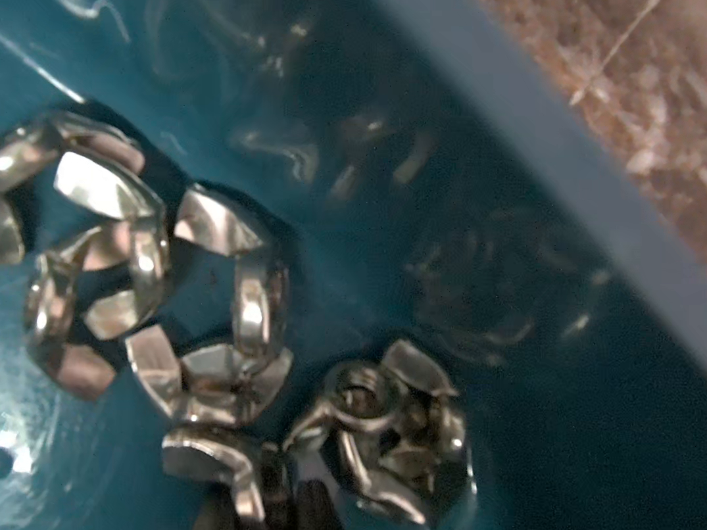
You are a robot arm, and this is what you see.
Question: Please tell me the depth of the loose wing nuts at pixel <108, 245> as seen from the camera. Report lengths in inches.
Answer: 3 inches

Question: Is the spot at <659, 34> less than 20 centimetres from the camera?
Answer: yes

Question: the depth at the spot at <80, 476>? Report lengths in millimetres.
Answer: 83 millimetres

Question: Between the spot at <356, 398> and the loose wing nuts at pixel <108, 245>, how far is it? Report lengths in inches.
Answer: 2 inches

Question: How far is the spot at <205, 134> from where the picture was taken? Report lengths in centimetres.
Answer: 8 centimetres

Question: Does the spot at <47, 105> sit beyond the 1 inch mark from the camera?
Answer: yes

